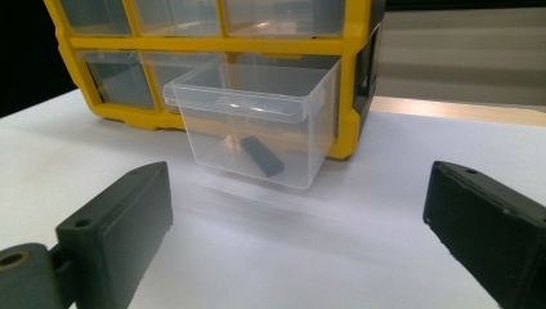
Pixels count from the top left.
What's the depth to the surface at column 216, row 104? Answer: around 198 mm
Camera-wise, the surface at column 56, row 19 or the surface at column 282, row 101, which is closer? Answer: the surface at column 282, row 101
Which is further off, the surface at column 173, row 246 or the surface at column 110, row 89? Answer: the surface at column 110, row 89
